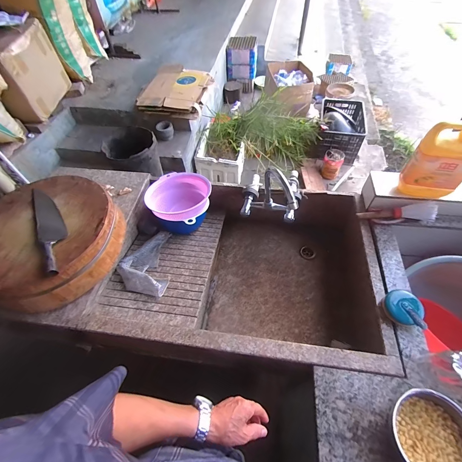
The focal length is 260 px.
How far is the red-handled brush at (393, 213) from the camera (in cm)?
80.0
